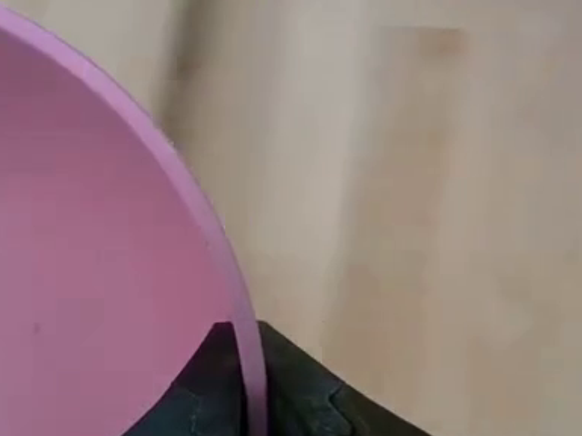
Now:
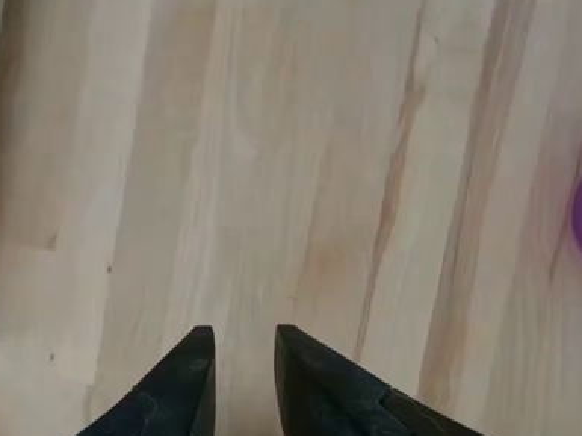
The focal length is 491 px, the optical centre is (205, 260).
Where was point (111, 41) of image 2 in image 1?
[310, 168]
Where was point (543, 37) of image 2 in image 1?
out of view
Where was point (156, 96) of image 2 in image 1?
[380, 245]
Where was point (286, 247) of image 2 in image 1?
out of view
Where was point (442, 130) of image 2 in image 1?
out of view
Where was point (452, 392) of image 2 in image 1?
out of view
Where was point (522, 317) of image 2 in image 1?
out of view
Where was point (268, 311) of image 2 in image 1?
out of view
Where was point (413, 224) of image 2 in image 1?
out of view
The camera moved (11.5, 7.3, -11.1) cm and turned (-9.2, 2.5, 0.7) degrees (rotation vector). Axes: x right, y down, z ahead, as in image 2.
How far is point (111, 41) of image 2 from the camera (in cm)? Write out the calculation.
In image 1: (310, 168)
Lens distortion: small
Corrected for the turn = (310, 168) rotated by (9.2, -2.5, -0.7) degrees = (290, 83)
Disparity in x = 290 − 111 = 179 px
Pixels from centre = 290 − 205 = 85 px
Depth = (focal length × move right − pixels from centre × move ahead) / disparity = (491 × 11.5 − 85 × (-11.1)) / 179 = (5646.5 − (-943.5)) / 179 = 6590 / 179 = 36.8 cm
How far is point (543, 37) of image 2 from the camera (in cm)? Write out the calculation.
In image 1: out of view, so can't triangulate
Depth ≈ 32.4 cm
